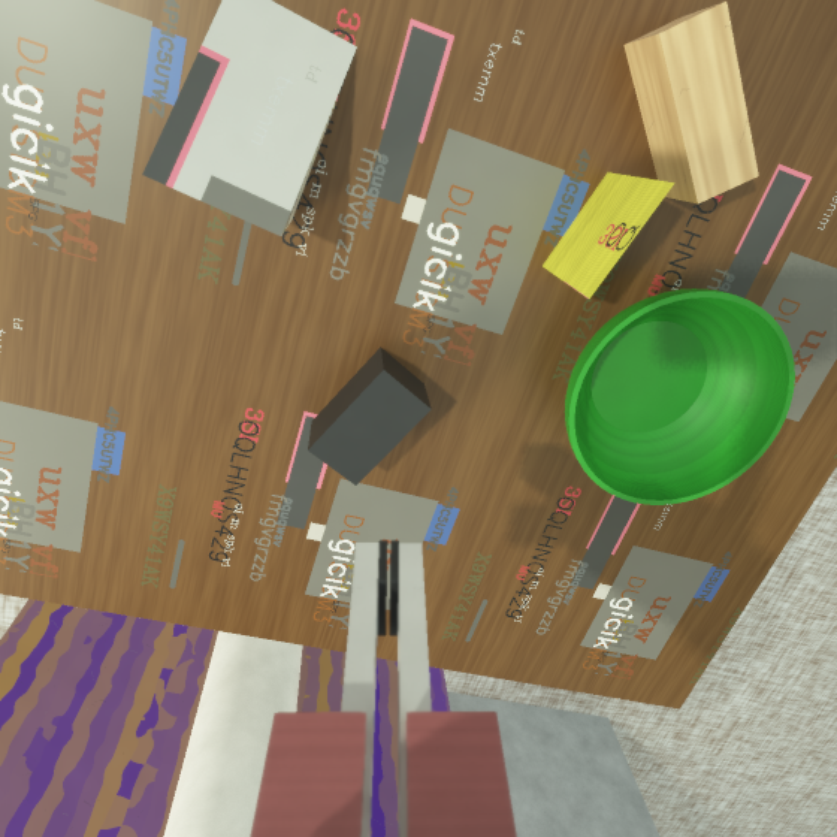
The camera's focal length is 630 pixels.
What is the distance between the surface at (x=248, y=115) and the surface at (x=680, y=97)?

about 15.4 cm

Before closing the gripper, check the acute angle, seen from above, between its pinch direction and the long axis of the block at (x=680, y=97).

about 64°

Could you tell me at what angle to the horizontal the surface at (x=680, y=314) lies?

about 43°

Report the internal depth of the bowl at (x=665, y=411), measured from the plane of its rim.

about 3.3 cm

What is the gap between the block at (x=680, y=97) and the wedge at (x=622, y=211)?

about 0.6 cm

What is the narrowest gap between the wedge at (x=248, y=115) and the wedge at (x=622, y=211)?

about 10.6 cm

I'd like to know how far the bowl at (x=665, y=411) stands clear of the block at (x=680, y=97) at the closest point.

about 3.3 cm

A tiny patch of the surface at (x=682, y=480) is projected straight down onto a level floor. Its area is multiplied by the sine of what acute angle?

about 17°

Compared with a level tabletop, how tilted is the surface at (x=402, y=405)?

about 0°

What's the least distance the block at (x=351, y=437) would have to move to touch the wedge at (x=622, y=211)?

about 7.5 cm

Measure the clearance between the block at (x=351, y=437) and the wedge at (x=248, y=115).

about 6.6 cm

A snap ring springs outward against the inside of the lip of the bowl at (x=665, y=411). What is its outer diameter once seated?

about 9.5 cm

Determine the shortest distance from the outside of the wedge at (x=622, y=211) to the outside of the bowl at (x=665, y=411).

about 1.3 cm

